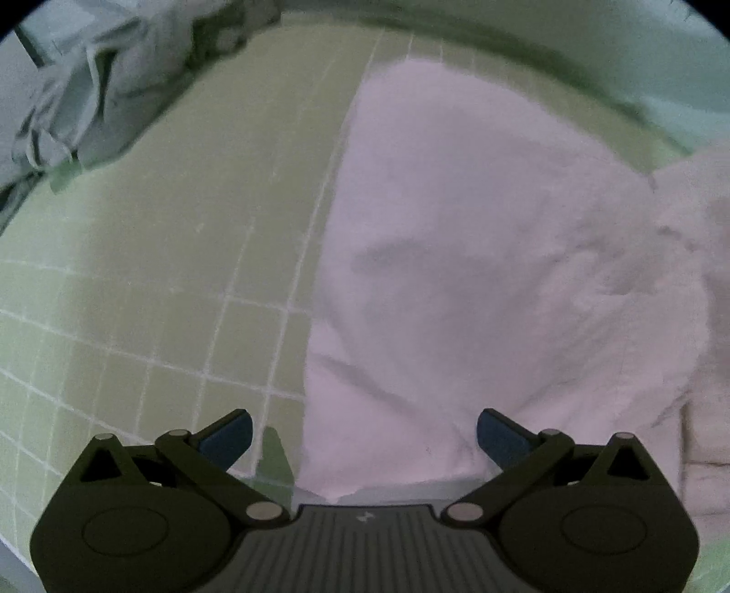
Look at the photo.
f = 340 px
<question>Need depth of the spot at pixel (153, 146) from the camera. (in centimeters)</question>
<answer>Roughly 22.0 centimeters</answer>
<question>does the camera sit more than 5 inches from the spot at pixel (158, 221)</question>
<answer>Yes</answer>
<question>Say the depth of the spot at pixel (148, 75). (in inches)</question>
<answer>Roughly 7.9 inches</answer>
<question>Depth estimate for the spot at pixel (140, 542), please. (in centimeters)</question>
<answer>Roughly 4.3 centimeters</answer>
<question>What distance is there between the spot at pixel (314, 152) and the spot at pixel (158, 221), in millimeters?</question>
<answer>Roughly 119 millimeters</answer>
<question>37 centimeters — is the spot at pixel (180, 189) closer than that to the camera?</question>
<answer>Yes</answer>
